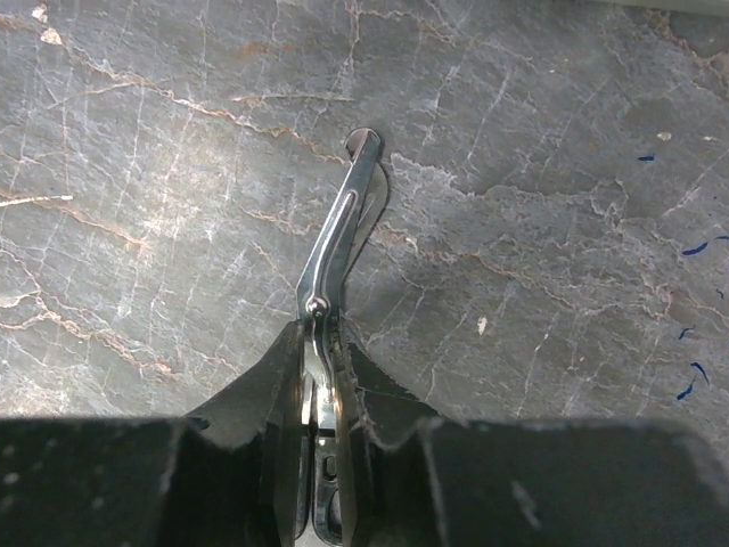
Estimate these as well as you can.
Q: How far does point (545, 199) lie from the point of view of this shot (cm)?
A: 15.2
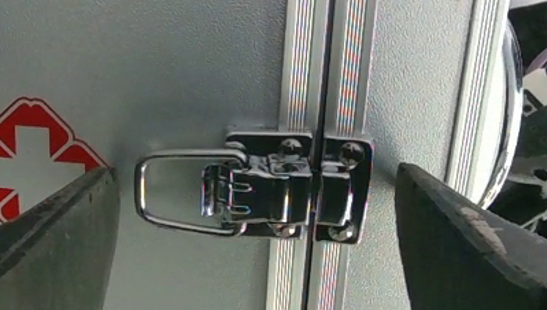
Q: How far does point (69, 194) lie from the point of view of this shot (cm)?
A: 11.8
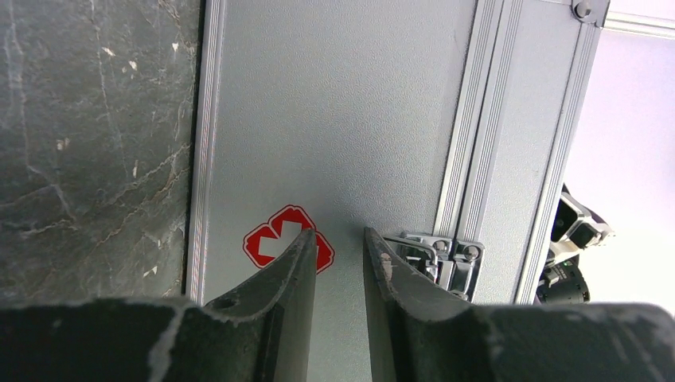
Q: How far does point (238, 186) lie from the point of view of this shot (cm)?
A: 14.4
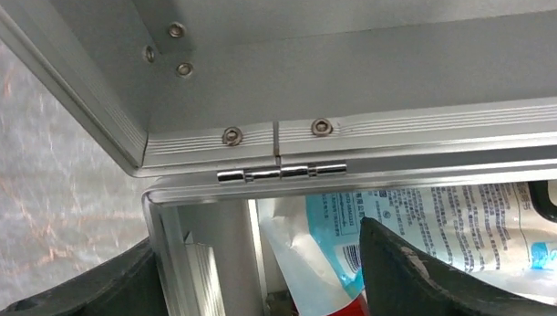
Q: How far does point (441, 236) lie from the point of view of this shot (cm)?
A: 16.2
